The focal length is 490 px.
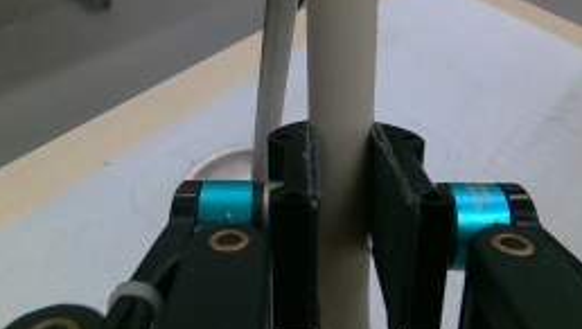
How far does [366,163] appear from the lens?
10.4cm

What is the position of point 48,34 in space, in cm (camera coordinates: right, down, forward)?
(-79.8, -42.8, 159.2)

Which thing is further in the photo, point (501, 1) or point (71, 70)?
point (71, 70)

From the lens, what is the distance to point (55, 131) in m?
1.332

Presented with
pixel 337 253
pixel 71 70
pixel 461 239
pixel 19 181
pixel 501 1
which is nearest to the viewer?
pixel 461 239

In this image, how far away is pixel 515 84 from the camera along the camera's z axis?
61.1 centimetres

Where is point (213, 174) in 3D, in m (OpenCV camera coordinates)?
(-0.071, 0.009, 0.449)

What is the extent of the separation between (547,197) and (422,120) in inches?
5.79

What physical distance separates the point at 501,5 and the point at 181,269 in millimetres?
822

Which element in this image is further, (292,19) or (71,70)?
(71,70)

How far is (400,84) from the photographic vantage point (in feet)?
1.910

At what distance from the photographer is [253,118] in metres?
0.516

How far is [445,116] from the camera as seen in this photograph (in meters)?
0.554

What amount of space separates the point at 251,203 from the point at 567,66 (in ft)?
2.313

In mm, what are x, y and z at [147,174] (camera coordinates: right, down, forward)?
(-131, 9, 450)

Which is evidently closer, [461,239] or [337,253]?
[461,239]

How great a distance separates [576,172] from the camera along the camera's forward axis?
51.8cm

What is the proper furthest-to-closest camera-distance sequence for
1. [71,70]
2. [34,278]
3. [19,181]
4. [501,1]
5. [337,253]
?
[71,70] → [501,1] → [19,181] → [34,278] → [337,253]

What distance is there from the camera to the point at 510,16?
731mm

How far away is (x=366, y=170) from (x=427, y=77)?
0.528m

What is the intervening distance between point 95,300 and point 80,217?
7.9 centimetres

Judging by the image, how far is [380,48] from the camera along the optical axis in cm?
62.8

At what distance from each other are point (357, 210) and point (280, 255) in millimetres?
31
